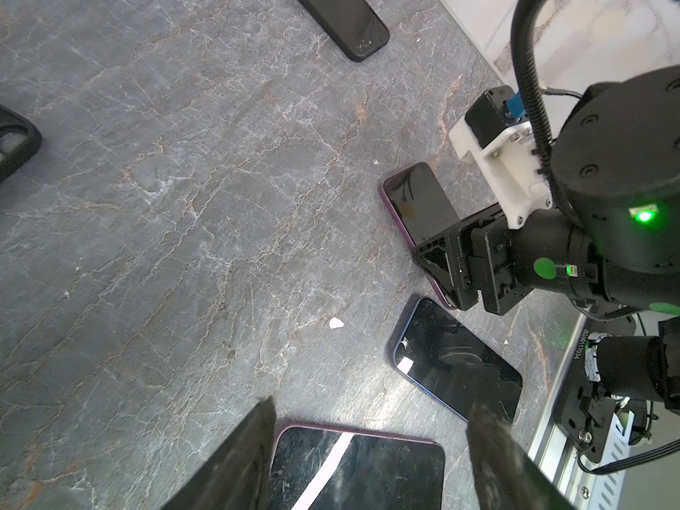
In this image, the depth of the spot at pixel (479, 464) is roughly 79 millimeters.
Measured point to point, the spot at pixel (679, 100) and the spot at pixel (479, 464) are 140 millimeters apart.
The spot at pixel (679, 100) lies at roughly 90 millimeters from the camera.
